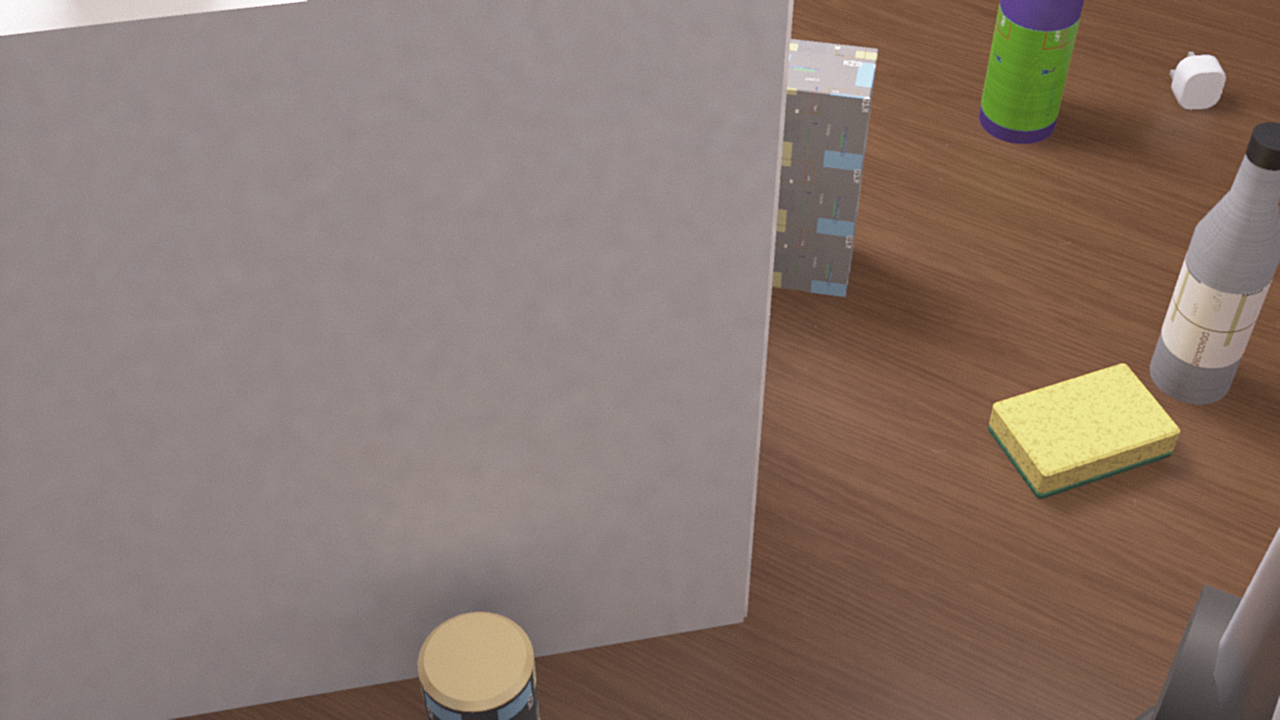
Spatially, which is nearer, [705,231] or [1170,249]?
[705,231]

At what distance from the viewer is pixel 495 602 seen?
3.254ft

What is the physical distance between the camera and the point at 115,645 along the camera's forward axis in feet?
3.111

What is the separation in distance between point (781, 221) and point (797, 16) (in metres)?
0.388

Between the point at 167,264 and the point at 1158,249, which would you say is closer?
the point at 167,264

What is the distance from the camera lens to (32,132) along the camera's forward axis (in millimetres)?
681

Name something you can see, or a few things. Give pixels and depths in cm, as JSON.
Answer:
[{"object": "plug", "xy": [1198, 82], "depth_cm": 141.6}, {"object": "bottle", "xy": [1223, 280], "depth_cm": 110.5}]

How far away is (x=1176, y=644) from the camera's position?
41.27 inches

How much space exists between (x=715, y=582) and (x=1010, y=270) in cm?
43.0

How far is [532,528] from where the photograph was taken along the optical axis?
3.102ft

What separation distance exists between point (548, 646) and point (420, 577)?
0.398ft

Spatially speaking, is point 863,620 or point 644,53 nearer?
point 644,53

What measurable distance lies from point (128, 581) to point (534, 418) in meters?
0.254

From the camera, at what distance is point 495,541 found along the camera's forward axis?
3.109 feet

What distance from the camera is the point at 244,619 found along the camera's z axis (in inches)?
37.58

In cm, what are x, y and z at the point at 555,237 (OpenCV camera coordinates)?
(-4.2, -6.0, 78.3)

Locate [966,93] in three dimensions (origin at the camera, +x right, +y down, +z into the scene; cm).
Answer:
(29.9, -24.4, 145.8)

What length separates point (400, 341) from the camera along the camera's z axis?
81.3 cm
